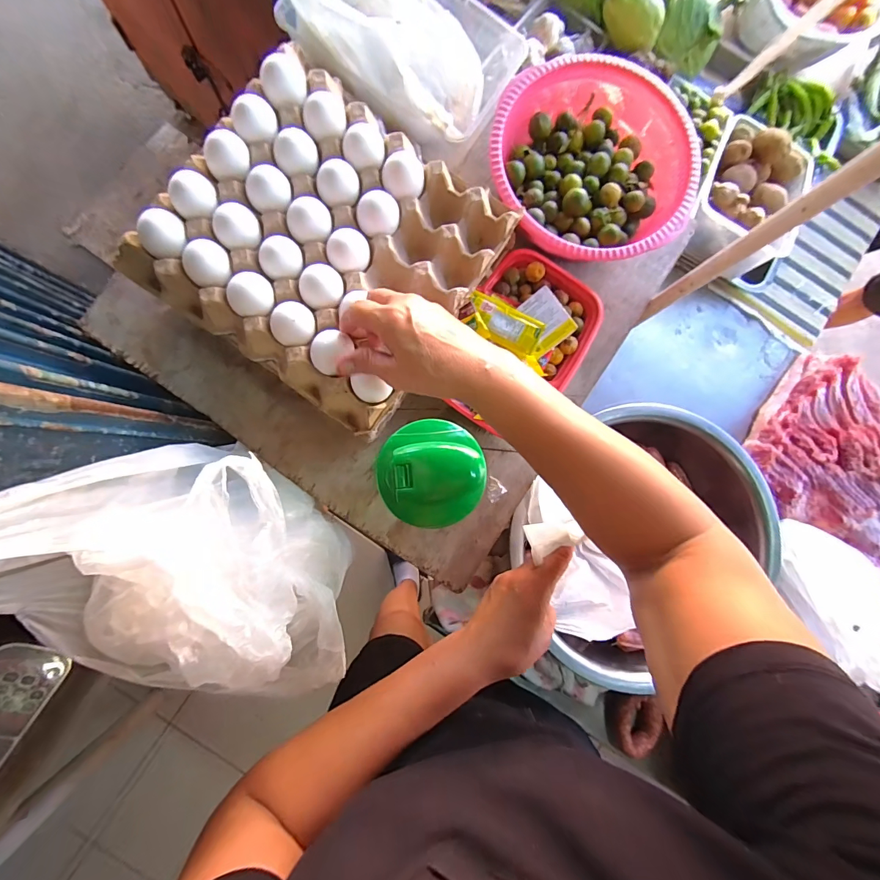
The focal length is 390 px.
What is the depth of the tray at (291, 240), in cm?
40.7
